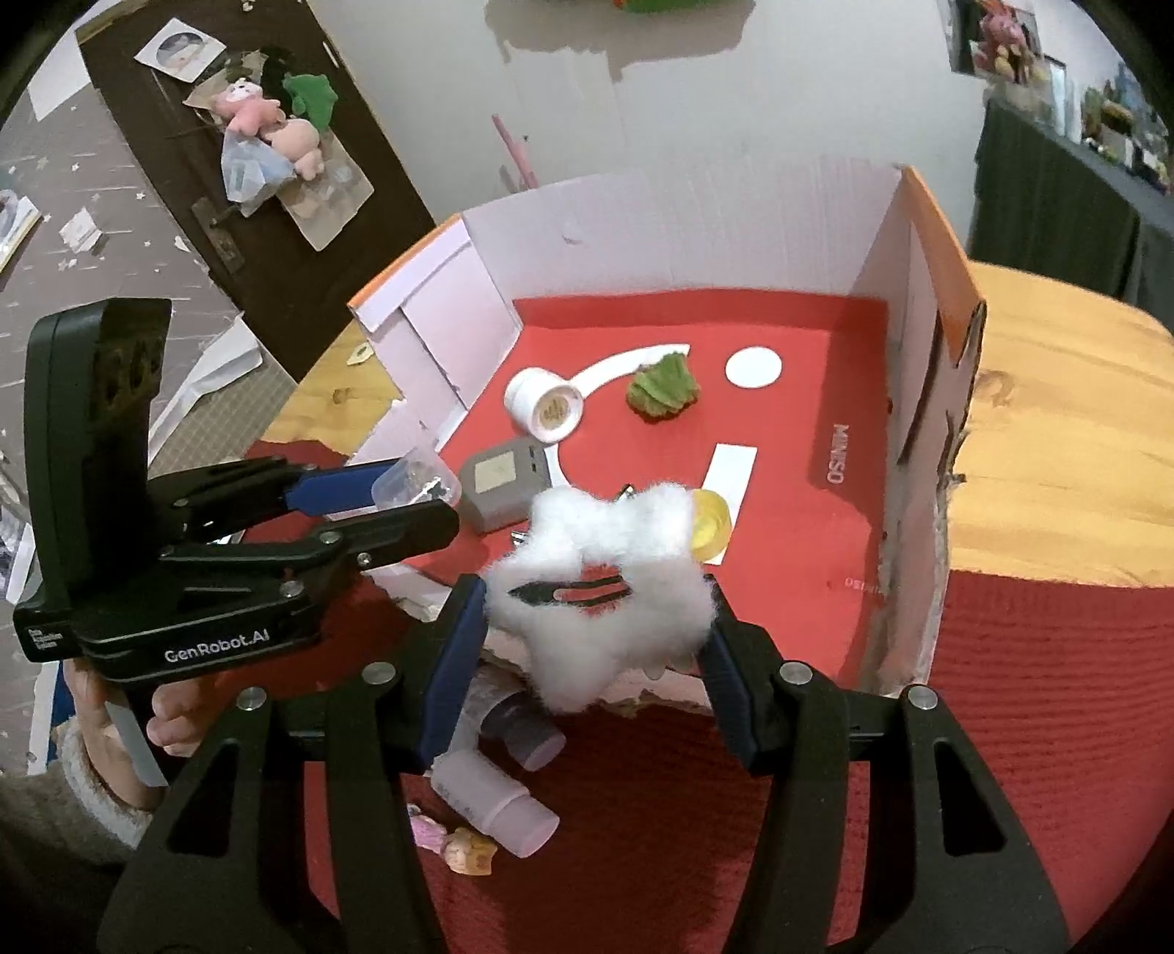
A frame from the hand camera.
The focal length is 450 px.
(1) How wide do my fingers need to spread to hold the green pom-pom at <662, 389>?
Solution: roughly 1.4 inches
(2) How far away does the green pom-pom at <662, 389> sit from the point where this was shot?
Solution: roughly 8.7 inches
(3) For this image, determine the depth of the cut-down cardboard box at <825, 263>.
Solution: roughly 7.7 inches
